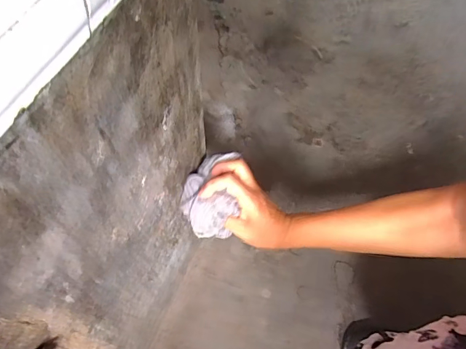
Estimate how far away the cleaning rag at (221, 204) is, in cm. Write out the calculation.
Edge pixels: (216, 154), (216, 239)
Actual size ~ 12.1 cm
Size in pixels = 239 - 154 = 85 px
Focal length ~ 360 px
Distance from the camera = focal length * actual size / size in pixels = 360 * 12.1 / 85 = 51.2 cm
